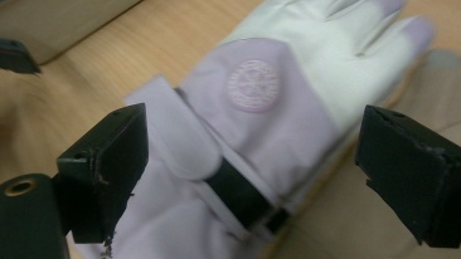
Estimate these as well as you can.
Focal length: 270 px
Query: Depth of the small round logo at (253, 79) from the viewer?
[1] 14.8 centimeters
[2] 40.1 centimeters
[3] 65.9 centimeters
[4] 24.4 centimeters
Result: 1
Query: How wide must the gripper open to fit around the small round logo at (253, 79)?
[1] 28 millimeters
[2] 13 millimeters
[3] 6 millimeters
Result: 1
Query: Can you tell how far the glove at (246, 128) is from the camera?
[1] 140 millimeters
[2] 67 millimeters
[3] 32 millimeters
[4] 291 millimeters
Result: 1
